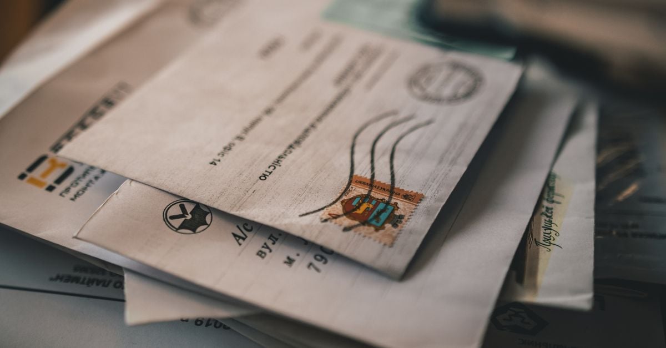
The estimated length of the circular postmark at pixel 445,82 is 27mm.
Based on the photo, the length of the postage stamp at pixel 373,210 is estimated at 27mm.
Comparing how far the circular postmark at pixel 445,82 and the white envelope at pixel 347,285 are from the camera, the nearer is the white envelope.
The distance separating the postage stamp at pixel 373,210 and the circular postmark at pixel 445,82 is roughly 70mm.
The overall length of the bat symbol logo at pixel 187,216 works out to 15mm.
